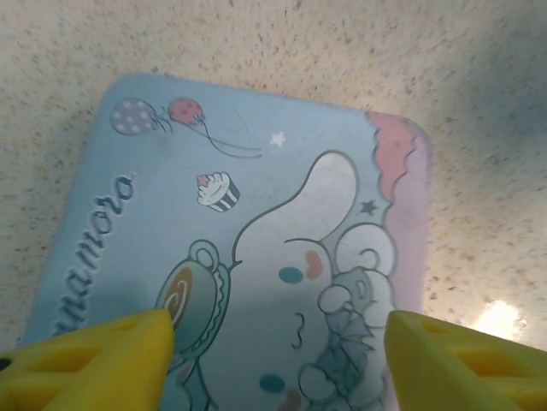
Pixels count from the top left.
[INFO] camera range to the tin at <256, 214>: 118 mm
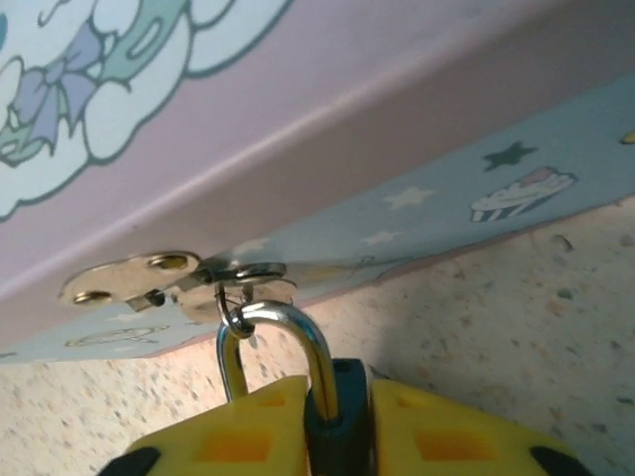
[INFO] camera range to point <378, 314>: 110 mm
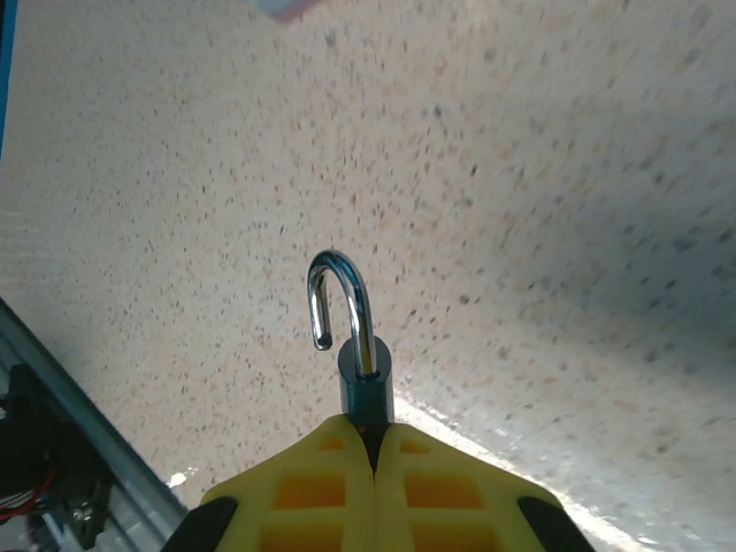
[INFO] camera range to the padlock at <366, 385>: 89 mm
